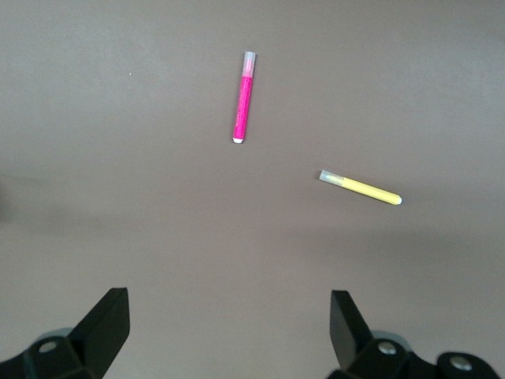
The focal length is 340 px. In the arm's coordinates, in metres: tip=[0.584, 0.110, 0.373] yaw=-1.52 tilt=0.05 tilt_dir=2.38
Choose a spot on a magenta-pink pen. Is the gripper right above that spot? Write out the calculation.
Magenta-pink pen: pixel (239, 132)
Spot straight below the gripper: (255, 175)
Gap right in the image ≈ -0.024 m
Gap up in the image ≈ 0.067 m
Image right, in the arm's axes = (cos(yaw), sin(yaw)) = (cos(-1.52), sin(-1.52)) = (0.051, -0.999)
Image up, in the arm's axes = (-sin(yaw), cos(yaw)) = (0.999, 0.051)
Move = gap right * image right + gap up * image up = -0.024 * (0.051, -0.999) + 0.067 * (0.999, 0.051) = (0.066, 0.027) m
Target = tip + move = (0.584, 0.110) + (0.066, 0.027) = (0.650, 0.137) m
Distance to move = sqrt(0.066^2 + 0.027^2) = 0.071 m
Lined up (within 0.02 m)? 0.071 >= 0.02, so no
